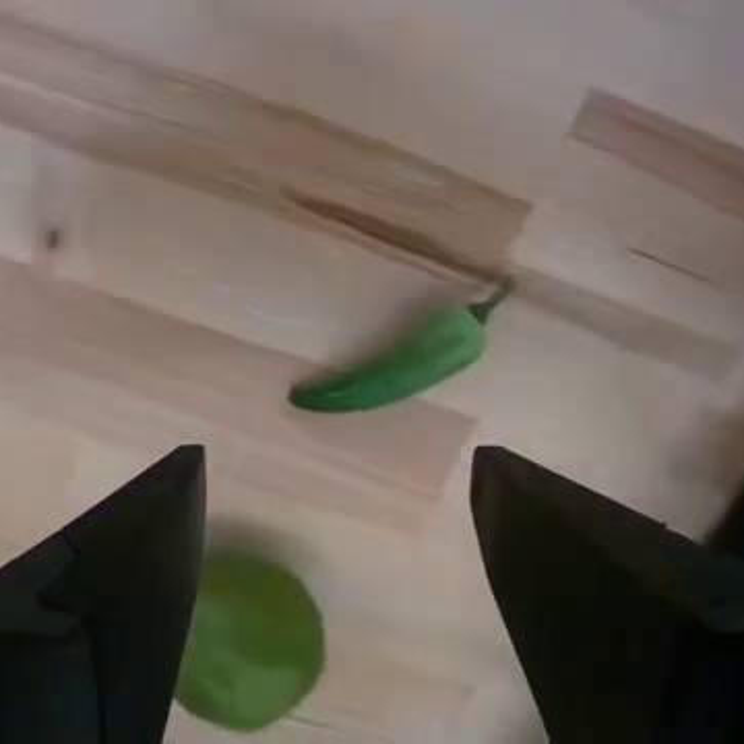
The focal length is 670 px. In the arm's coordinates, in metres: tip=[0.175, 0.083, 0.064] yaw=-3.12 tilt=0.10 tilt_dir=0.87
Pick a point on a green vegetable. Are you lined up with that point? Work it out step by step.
Green vegetable: at (441, 350)
Where the gripper would land: (350, 319)
Gap right in the picture ≈ 0.022 m
Gap up in the picture ≈ -0.003 m
Picture right, in the arm's axes = (cos(yaw), sin(yaw)) = (cos(-3.12), sin(-3.12)) = (-1.000, -0.022)
Picture up, in the arm's axes = (-sin(yaw), cos(yaw)) = (0.022, -1.000)
Move = gap right * picture right + gap up * picture up = 0.022 * (-1.000, -0.022) + (-0.003) * (0.022, -1.000) = (-0.022, 0.003) m
New position = tip + move = (0.175, 0.083) + (-0.022, 0.003) = (0.153, 0.086) m
Length of the move = sqrt((-0.022)^2 + 0.003^2) = 0.022 m
Lined up (within 0.02 m)? 0.022 >= 0.02, so no
